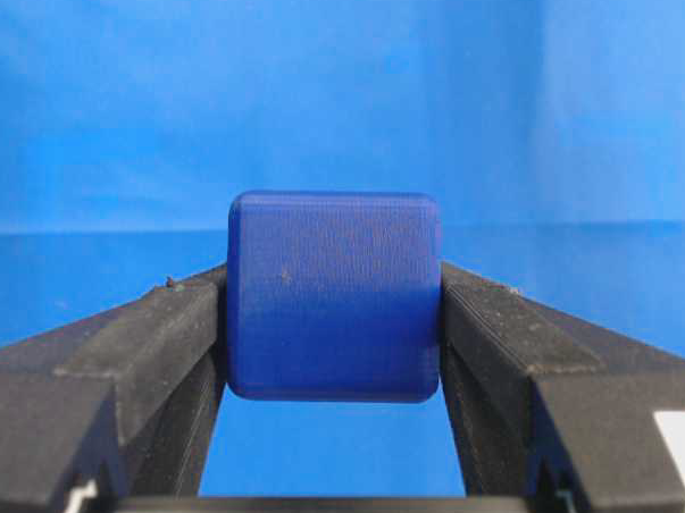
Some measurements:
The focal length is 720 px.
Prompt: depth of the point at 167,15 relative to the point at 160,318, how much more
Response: About 28.6 cm.

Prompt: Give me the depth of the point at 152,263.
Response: The depth is 38.6 cm.

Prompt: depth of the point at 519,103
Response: About 40.5 cm from the camera.

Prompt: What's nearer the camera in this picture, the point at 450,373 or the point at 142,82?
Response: the point at 450,373

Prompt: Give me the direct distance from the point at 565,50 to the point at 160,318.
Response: I get 35.3 cm.

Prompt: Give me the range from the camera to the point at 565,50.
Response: Estimated at 41.0 cm.

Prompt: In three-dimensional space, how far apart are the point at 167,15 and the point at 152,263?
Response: Somewhere around 14.2 cm.

